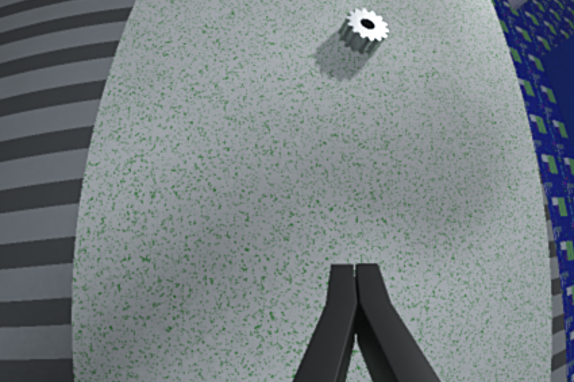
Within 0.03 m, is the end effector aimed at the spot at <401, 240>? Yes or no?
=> No
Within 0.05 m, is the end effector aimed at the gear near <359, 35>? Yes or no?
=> No
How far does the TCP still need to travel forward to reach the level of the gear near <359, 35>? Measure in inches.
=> Approximately 6 in
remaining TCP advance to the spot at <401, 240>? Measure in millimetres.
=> Approximately 70 mm
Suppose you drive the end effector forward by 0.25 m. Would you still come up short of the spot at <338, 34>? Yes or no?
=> No
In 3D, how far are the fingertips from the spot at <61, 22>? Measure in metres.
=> Approximately 0.26 m
